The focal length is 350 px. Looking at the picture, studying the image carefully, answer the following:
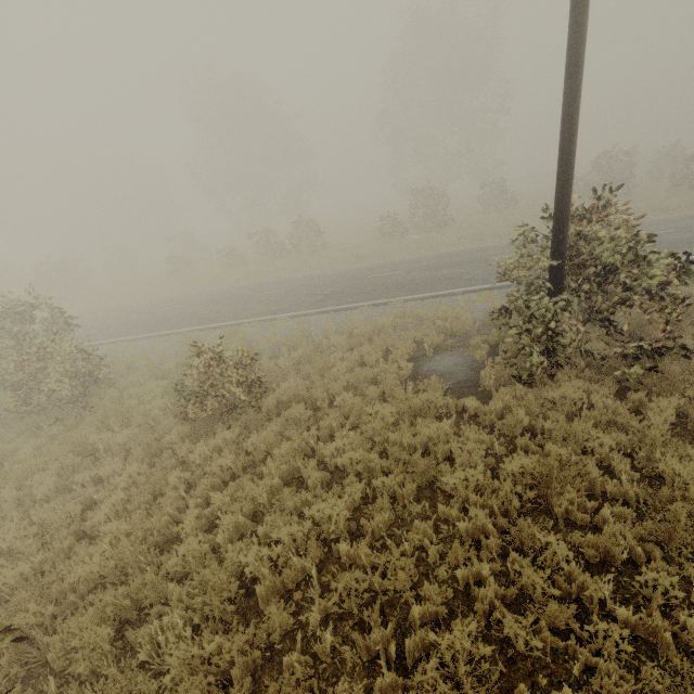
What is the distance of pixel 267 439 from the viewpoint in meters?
7.20

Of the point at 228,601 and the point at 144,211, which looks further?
the point at 144,211

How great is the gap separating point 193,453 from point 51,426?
17.9 ft

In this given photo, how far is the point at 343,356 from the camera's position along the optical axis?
10.5 m

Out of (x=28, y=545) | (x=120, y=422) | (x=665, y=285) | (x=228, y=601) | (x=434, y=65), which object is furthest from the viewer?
(x=434, y=65)

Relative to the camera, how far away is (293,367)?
10.0m

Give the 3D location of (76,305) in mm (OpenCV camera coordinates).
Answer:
(-20491, -3162, 26281)

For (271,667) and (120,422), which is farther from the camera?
(120,422)

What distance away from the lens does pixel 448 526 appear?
202 inches

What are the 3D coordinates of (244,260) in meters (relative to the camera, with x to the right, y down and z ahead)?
(-8.02, -6.75, 27.17)

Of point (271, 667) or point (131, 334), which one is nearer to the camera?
point (271, 667)

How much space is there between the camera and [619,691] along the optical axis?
3.19 meters

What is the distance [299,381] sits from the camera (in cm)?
861

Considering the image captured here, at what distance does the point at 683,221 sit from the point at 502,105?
24.0 metres

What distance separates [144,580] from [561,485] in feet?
19.0

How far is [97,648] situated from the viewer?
13.5 ft

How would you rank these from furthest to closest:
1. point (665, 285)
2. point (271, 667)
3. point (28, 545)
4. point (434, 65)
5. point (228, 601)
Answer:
1. point (434, 65)
2. point (665, 285)
3. point (28, 545)
4. point (228, 601)
5. point (271, 667)
